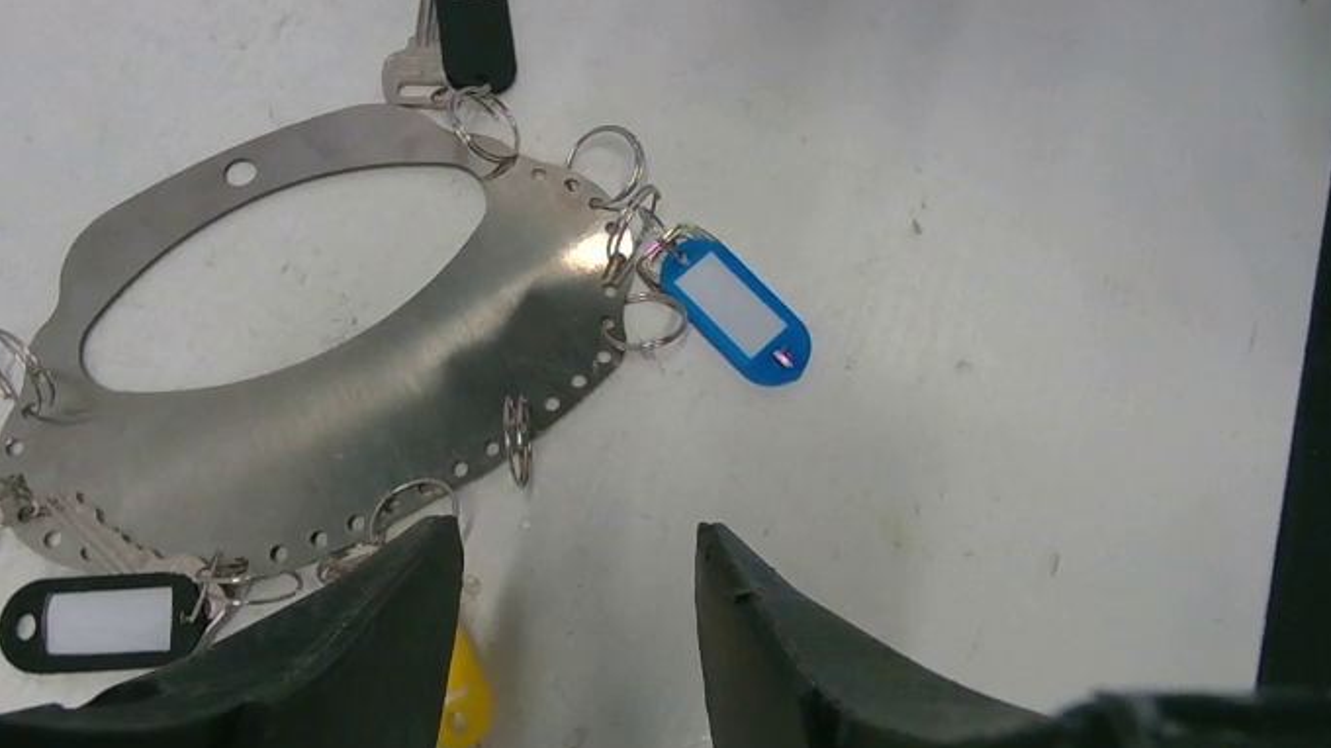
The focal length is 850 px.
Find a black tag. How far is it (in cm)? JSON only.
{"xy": [472, 10], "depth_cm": 25.4}
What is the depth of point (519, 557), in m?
0.21
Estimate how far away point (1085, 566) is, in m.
0.22
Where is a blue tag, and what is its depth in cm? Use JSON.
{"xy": [744, 318], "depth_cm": 23.0}
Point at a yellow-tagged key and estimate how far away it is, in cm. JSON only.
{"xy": [466, 715], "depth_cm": 19.0}
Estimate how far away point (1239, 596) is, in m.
0.22
